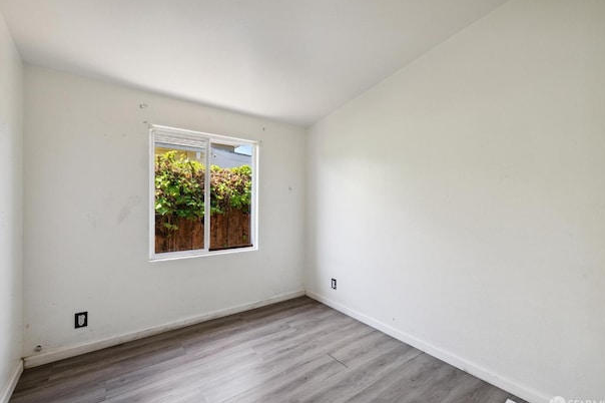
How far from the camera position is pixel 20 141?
6.21ft

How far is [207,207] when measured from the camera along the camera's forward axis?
9.56 ft

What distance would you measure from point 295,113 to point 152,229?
6.77 ft

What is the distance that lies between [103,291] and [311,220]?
7.77 ft

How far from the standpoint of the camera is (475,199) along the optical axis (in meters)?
2.06

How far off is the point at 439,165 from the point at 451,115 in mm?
419

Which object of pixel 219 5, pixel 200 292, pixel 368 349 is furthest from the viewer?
pixel 200 292

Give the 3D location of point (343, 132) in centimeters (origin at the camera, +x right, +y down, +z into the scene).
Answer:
(48, -83, 315)

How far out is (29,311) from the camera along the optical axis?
1975 millimetres

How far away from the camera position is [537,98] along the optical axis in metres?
1.77

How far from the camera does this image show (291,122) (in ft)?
11.4

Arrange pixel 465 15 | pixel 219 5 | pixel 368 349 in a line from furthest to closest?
pixel 368 349 → pixel 465 15 → pixel 219 5

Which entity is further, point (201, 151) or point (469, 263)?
point (201, 151)

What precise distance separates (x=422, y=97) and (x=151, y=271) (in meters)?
3.03

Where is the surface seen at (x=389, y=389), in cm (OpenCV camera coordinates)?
(61, 132, 186)

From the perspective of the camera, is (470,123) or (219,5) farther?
(470,123)

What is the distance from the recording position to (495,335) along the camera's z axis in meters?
1.94

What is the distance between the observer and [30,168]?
1974 mm

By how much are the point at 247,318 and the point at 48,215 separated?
6.75 feet

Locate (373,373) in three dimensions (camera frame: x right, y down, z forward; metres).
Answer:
(0.54, 1.32, 2.03)

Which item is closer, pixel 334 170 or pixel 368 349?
pixel 368 349

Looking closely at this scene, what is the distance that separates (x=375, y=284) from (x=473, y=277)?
948 mm

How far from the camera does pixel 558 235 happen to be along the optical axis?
66.9 inches
